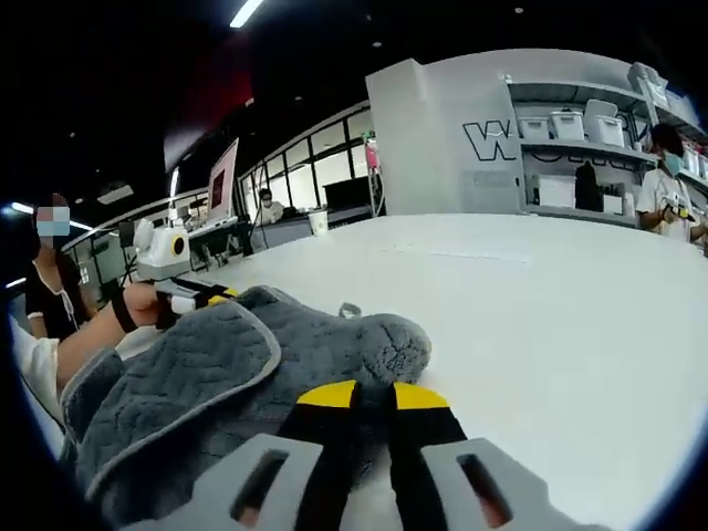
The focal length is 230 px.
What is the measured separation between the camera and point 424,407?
82 millimetres

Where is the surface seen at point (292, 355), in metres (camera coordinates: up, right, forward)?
(-0.054, -0.051, 0.147)

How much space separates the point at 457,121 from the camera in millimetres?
2021

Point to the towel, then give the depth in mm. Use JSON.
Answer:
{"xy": [199, 376], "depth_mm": 115}

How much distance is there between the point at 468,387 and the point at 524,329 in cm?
8.3

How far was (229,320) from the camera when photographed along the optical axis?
0.522 ft

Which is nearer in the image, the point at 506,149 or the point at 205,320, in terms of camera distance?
the point at 205,320

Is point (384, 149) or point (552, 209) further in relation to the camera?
point (384, 149)

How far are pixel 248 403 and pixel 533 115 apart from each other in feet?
9.102

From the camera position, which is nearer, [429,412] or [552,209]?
[429,412]

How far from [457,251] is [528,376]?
303 mm

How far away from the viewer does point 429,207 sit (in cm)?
251.4

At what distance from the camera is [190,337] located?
13.4cm

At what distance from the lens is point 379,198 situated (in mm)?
2697

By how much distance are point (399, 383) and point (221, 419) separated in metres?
0.103

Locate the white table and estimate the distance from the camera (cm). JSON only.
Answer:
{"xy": [553, 299], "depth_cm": 18.8}

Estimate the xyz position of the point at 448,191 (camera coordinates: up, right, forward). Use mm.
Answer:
(936, 900, 2348)

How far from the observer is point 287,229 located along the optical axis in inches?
92.79

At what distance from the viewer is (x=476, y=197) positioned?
2262mm
